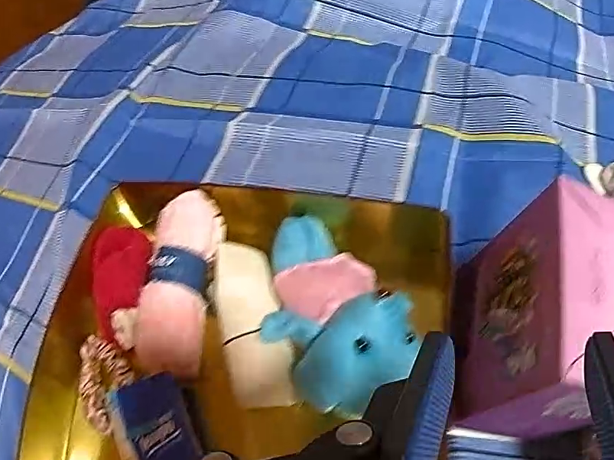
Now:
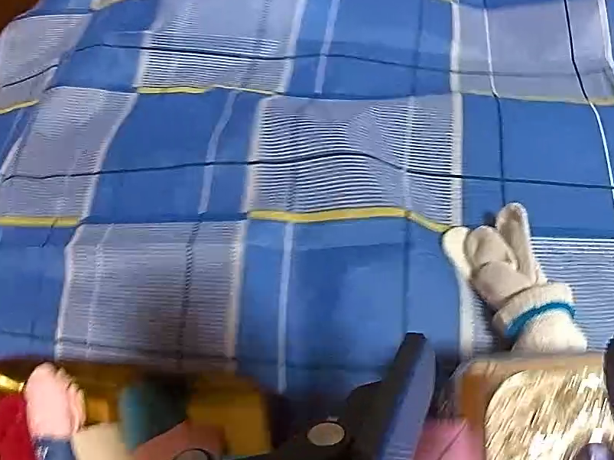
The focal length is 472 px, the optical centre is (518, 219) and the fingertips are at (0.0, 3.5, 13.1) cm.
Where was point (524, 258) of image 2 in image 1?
out of view
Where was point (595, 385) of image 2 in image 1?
out of view
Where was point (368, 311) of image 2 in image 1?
[523, 204]
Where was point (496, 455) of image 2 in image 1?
out of view
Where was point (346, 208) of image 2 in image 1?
[509, 132]
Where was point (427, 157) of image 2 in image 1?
[568, 116]
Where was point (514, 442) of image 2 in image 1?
out of view
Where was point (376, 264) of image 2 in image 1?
[532, 173]
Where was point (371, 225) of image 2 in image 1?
[529, 147]
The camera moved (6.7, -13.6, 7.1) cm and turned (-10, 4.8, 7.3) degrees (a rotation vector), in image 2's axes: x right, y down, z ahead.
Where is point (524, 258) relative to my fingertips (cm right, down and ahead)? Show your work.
Same point in image 1: out of view, so can't triangulate
Estimated depth ≈ 31.1 cm
Right of the camera = (x - centre x) × depth / focal length = (524 - 518) × 31.1 / 472 = 0.4 cm
Down from the camera = (y - centre y) × depth / focal length = (258 - 219) × 31.1 / 472 = 2.6 cm
From the fingertips = (right, down, depth) - fingertips = (0.4, 2.6, 31.1) - (0.0, 3.5, 13.1) = (0.4, -0.9, 18.0) cm
If I closed now, would that point be between the fingertips? no
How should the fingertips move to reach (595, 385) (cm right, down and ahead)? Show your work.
Same point in image 1: out of view, so can't triangulate
Estimated depth ≈ 21.1 cm
Right of the camera ≈ 3.6 cm
Down from the camera ≈ 7.8 cm
From the fingertips = (right, down, depth) - fingertips = (3.6, 7.8, 21.1) - (0.0, 3.5, 13.1) = (3.6, 4.3, 8.0) cm
If I closed now, would that point be between the fingertips? no
